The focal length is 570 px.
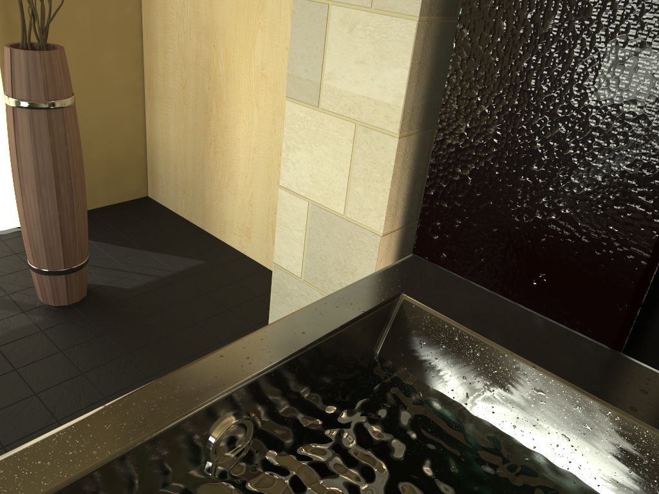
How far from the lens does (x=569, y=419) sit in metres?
0.96

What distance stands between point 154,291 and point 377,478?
1.74m

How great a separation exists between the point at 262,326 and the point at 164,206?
48.8 inches

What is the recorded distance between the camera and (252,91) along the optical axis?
2.44 meters

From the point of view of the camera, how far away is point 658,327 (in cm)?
155

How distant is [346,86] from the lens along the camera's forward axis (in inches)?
65.8

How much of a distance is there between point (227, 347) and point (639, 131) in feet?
3.11

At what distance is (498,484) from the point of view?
904 millimetres

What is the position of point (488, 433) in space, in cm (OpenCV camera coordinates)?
(28, 34, 100)

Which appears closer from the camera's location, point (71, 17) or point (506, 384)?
point (506, 384)

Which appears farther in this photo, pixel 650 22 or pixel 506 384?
pixel 650 22

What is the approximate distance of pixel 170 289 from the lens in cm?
245

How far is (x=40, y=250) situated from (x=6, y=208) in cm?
74

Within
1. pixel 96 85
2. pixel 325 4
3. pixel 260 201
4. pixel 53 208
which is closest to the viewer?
pixel 325 4

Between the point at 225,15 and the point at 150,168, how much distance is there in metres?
1.09

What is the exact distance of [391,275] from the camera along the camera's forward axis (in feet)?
4.05

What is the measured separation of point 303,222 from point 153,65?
1487 millimetres

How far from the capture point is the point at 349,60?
64.6 inches

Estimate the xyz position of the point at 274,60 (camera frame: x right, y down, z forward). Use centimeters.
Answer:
(-22, -72, 231)

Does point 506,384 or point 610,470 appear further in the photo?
point 506,384

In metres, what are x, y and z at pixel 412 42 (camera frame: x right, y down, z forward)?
(0.22, -0.51, 1.49)

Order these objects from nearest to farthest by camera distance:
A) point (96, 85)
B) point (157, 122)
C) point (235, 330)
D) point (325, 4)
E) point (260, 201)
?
point (325, 4) → point (235, 330) → point (260, 201) → point (96, 85) → point (157, 122)

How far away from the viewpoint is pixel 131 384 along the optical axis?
191 cm
